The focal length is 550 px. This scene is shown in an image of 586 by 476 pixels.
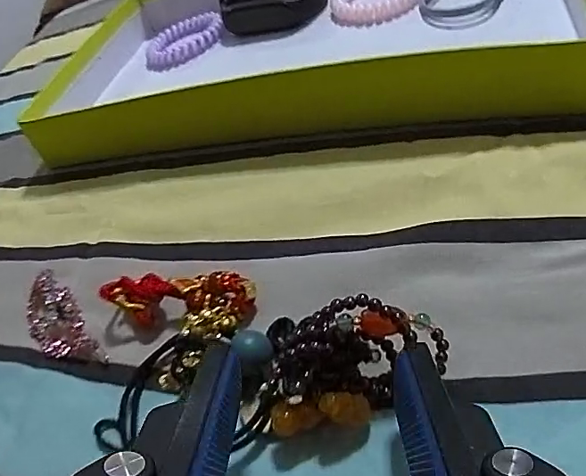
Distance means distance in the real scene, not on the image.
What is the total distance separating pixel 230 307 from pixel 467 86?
0.112 metres

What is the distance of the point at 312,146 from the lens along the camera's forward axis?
21.5 centimetres

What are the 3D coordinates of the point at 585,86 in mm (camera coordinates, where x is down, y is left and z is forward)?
(-53, -103, 169)

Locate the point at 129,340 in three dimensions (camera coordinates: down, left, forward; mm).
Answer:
(35, 56, 181)

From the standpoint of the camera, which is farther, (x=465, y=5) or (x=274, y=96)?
(x=465, y=5)

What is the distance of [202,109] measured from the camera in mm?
221

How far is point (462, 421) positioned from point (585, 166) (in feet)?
0.376

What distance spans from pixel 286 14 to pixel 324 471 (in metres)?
0.237

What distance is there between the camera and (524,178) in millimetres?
168

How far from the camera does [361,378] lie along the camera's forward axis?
0.438 feet

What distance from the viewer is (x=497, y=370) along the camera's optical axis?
133 mm

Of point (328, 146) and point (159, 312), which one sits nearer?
point (159, 312)

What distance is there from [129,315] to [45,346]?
3.8 centimetres

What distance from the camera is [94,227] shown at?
22.9 cm

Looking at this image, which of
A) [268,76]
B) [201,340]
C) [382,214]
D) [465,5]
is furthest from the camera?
[465,5]

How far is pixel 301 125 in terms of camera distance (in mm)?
216

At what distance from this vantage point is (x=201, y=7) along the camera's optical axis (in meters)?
0.342

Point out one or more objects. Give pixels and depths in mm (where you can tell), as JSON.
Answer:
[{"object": "purple coil band", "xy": [185, 39]}, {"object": "green box", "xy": [317, 104], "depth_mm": 206}, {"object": "black band", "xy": [274, 4]}]
